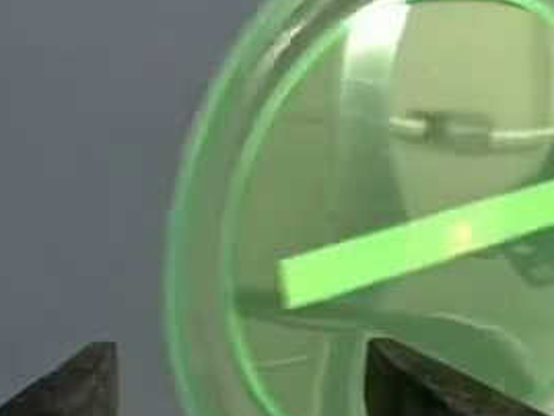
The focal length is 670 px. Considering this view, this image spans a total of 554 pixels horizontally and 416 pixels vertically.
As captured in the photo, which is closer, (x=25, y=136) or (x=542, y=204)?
(x=25, y=136)

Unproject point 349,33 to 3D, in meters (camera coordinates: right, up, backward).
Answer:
(0.015, 0.037, -0.150)

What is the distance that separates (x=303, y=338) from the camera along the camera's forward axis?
15.8cm

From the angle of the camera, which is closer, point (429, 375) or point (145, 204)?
point (429, 375)

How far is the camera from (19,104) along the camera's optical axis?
4.64 inches

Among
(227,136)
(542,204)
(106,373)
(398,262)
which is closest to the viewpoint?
(106,373)

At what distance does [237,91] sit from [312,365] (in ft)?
0.221

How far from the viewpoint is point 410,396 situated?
0.089 m

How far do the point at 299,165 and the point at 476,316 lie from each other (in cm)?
7.1

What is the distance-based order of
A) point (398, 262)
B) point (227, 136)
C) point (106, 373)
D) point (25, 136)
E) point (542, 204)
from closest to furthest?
point (106, 373) → point (25, 136) → point (227, 136) → point (398, 262) → point (542, 204)

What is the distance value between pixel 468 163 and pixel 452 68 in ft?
0.077

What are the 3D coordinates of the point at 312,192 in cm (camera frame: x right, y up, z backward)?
(0.7, 0.3, -15.2)

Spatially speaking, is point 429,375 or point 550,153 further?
point 550,153

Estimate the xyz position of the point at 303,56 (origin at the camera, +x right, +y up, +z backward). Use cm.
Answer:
(0.5, 3.2, -14.5)

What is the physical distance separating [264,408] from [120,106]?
0.078 metres

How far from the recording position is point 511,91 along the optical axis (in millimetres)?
175

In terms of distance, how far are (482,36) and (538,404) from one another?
10.8 centimetres

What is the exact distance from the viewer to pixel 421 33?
15.9 centimetres

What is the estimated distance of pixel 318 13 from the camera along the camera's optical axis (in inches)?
5.69

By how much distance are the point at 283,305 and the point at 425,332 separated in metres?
0.044

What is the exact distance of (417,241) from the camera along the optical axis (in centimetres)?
16.9

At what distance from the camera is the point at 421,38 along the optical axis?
15.9 centimetres

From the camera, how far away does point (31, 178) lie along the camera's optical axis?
0.398ft
